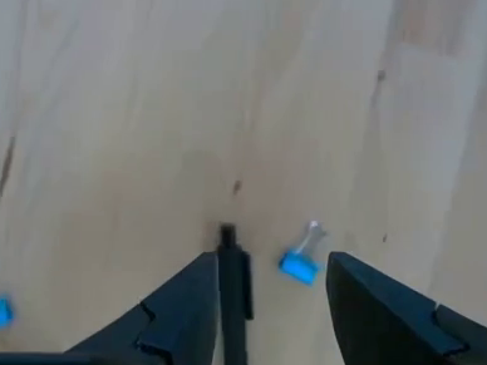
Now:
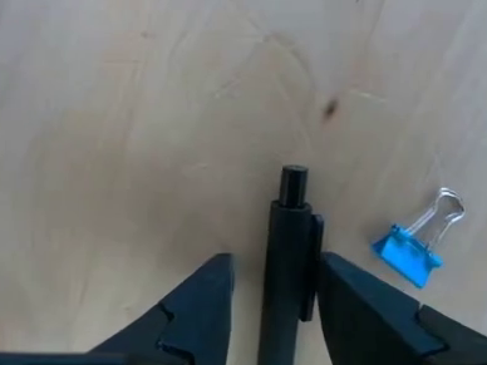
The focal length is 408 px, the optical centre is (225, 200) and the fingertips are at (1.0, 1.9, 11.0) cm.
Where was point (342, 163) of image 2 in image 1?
[249, 216]
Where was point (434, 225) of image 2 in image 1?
[312, 244]
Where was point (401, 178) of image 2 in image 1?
[286, 220]
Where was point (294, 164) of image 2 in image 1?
[225, 223]
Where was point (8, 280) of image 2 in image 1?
[45, 331]
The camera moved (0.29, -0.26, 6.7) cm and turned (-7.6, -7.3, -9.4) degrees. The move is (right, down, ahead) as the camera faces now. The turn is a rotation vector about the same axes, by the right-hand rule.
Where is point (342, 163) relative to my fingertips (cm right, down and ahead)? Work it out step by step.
In image 1: (249, 216)
Lens distortion: small
With the camera's turn undone = (249, 216) rotated by (7.6, 7.3, 9.4) degrees = (303, 170)
Parallax in x = 303 - 342 = -39 px
Pixels from centre = 303 - 225 = 78 px
Depth = (focal length · move right - pixels from centre · move ahead) / parallax = (408 · 0.29 - 78 · 6.7) / (-39) = (118.32 - 522.6) / (-39) = -404.28 / (-39) = 10.4 cm
Right of the camera = (x - centre x) · depth / focal length = (342 - 225) · 10.4 / 408 = 3.0 cm
Down from the camera = (y - centre y) · depth / focal length = (163 - 200) · 10.4 / 408 = -0.9 cm
From the fingertips = (right, down, depth) - fingertips = (3.0, -0.9, 10.4) - (1.0, 1.9, 11.0) = (2.0, -2.8, -0.6) cm
Between the fingers? no
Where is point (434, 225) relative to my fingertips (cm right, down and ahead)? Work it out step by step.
In image 1: (312, 244)
Lens distortion: small
With the camera's turn undone = (312, 244) rotated by (7.6, 7.3, 9.4) degrees = (363, 209)
Parallax in x = 363 - 434 = -71 px
Pixels from centre = 363 - 225 = 138 px
Depth = (focal length · move right - pixels from centre · move ahead) / parallax = (408 · 0.29 - 138 · 6.7) / (-71) = (118.32 - 924.6) / (-71) = -806.28 / (-71) = 11.4 cm
Right of the camera = (x - centre x) · depth / focal length = (434 - 225) · 11.4 / 408 = 5.8 cm
Down from the camera = (y - centre y) · depth / focal length = (225 - 200) · 11.4 / 408 = 0.7 cm
From the fingertips = (right, down, depth) - fingertips = (5.8, 0.7, 11.4) - (1.0, 1.9, 11.0) = (4.8, -1.2, 0.4) cm
Between the fingers? maybe
